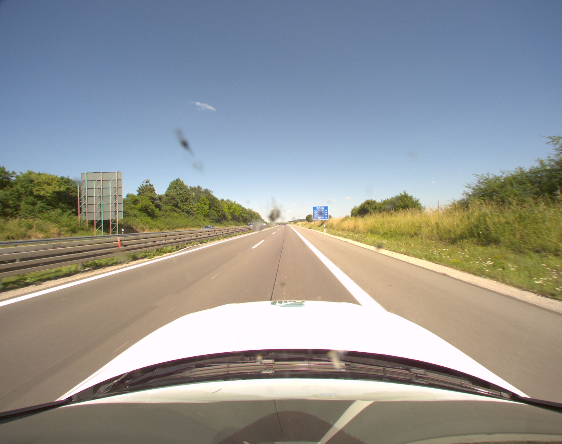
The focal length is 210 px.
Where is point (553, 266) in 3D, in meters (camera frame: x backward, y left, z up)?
(-5.73, -7.31, -1.24)

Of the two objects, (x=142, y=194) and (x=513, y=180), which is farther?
(x=142, y=194)

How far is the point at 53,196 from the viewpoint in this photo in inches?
942

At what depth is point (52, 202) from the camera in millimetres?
25158

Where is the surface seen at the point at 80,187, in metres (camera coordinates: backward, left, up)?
(-26.56, 25.82, 4.13)

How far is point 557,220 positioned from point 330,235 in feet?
51.0

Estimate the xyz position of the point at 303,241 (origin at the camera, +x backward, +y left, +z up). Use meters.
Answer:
(-16.20, -1.42, -1.59)

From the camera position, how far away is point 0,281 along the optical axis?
514 centimetres

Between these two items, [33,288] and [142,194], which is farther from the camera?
[142,194]

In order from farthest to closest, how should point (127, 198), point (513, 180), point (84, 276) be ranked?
point (127, 198) → point (513, 180) → point (84, 276)

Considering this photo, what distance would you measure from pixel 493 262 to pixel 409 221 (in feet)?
24.5

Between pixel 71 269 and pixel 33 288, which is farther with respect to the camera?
pixel 71 269

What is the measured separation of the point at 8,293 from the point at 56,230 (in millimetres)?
23425

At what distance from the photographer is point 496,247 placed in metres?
7.77

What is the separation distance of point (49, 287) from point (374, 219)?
20.8m

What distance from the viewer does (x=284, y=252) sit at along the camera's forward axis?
1057 cm

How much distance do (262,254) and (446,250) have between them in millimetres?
7992

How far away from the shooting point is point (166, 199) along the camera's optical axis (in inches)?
2067

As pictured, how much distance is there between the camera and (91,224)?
28118mm

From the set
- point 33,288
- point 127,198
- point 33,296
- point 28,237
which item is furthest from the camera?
point 127,198

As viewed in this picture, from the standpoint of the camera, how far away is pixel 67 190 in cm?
2609

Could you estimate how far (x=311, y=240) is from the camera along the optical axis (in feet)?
56.0

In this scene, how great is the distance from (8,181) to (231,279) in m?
32.6
